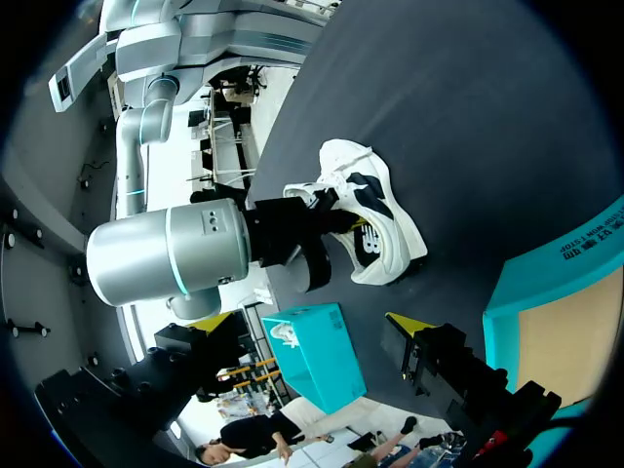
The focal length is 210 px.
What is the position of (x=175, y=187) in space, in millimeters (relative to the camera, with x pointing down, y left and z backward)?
(-936, 2455, -3108)

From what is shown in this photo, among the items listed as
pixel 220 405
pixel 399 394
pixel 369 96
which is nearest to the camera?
pixel 369 96

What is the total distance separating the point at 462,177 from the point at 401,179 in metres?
0.11

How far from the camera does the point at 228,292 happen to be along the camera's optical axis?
300.5 cm

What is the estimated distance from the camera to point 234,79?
241.8cm

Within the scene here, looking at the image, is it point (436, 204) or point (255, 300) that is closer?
point (436, 204)

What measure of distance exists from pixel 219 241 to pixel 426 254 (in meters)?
0.29

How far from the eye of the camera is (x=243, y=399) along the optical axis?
2403 millimetres

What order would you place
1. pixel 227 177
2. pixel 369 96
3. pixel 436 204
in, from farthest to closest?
1. pixel 227 177
2. pixel 369 96
3. pixel 436 204

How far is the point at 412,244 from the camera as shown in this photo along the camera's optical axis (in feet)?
0.96

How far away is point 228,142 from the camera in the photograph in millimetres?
3854

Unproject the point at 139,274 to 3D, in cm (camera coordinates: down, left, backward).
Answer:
(3.4, 16.3, -14.5)

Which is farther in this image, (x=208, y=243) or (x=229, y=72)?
(x=229, y=72)

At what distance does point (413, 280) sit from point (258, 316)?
3113 millimetres

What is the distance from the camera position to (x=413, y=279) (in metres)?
0.32

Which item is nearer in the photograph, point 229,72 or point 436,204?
point 436,204

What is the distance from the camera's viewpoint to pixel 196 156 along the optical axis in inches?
134.99

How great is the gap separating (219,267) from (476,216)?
0.31 meters

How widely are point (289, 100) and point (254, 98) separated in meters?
3.20

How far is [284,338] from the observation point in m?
0.66

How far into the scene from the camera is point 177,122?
343.6 centimetres

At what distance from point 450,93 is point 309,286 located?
328 millimetres

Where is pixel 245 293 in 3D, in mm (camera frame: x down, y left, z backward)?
(883, 1043, -3110)
